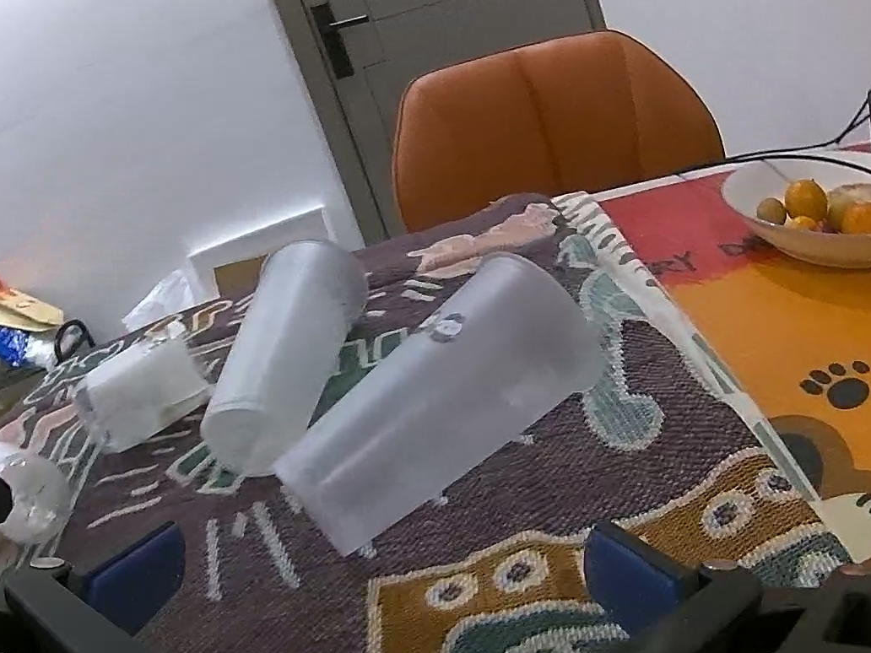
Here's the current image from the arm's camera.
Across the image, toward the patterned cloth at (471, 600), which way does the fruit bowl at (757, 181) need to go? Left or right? left
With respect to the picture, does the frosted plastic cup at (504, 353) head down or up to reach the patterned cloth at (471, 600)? down
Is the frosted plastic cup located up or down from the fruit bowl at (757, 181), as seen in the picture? down
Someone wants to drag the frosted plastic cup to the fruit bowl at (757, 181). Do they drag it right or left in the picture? right
